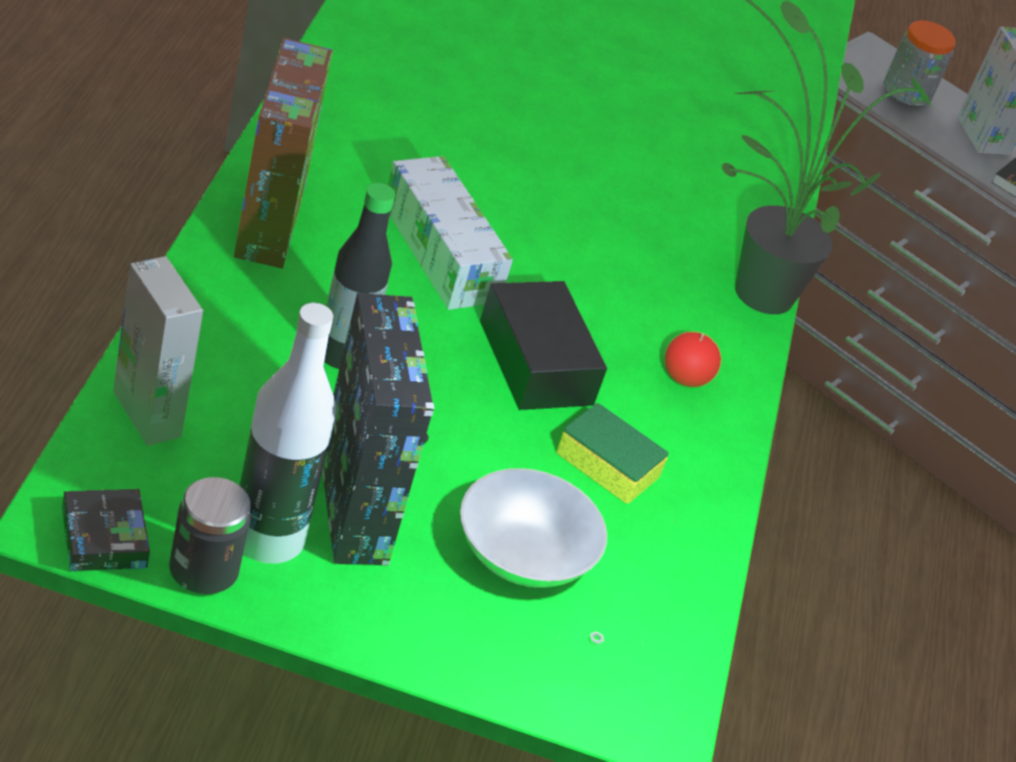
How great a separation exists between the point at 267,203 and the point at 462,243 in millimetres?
233

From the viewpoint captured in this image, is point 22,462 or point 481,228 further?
point 22,462

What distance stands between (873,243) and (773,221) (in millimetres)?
927

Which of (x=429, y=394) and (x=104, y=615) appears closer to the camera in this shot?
(x=429, y=394)

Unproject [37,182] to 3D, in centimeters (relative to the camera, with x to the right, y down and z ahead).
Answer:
(-83.0, -35.1, 341.7)

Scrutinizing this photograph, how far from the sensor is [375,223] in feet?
6.71

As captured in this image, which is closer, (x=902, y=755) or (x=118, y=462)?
(x=118, y=462)

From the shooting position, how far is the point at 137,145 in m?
3.56

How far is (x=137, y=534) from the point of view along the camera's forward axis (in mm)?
1887

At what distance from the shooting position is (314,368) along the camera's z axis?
1.79m

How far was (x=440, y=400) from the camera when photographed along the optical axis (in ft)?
7.10

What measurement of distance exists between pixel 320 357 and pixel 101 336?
146.9 cm

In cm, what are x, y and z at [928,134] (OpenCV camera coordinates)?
(68.7, -40.3, 316.7)

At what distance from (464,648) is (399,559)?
12.5 centimetres

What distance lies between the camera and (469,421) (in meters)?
2.15

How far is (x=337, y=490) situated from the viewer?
6.409 ft

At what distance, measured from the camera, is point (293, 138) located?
84.35 inches

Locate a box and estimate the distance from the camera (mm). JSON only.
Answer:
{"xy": [282, 152], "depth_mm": 2156}
